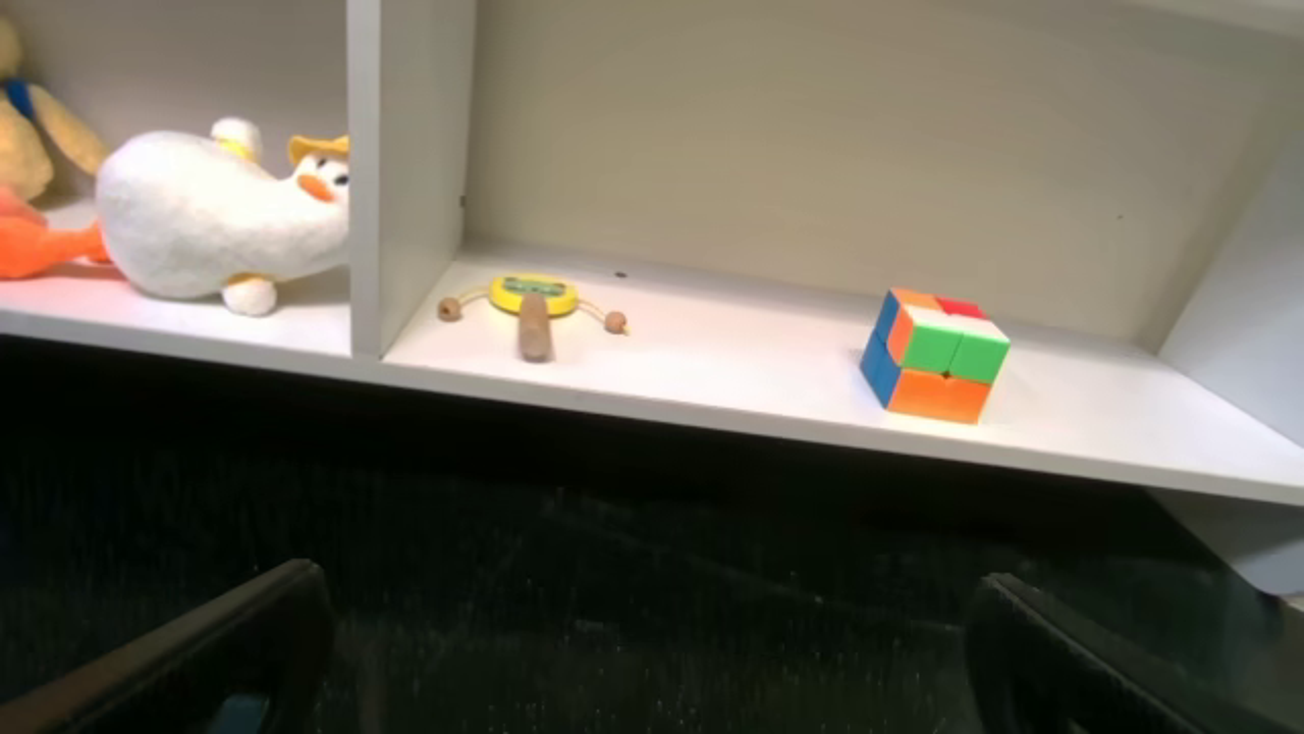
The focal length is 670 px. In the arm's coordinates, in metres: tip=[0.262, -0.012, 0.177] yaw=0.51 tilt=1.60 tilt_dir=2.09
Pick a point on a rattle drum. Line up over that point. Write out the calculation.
Rattle drum: pixel (534, 308)
Going straight down, the gripper lands: below the picture
Offset right in the picture ≈ -0.057 m
Offset up in the picture ≈ 0.261 m
Picture right, in the arm's axes = (cos(yaw), sin(yaw)) = (cos(0.51), sin(0.51)) = (0.873, 0.488)
Picture up, in the arm's axes = (-sin(yaw), cos(yaw)) = (-0.488, 0.873)
Move = offset right * picture right + offset up * picture up = -0.057 * (0.873, 0.488) + 0.261 * (-0.488, 0.873) = (-0.177, 0.200) m
Target = tip + move = (0.262, -0.012) + (-0.177, 0.200) = (0.085, 0.188) m
Length of the move = sqrt((-0.177)^2 + 0.200^2) = 0.267 m
Lined up before the move (within 0.02 m)? 0.267 >= 0.02, so no
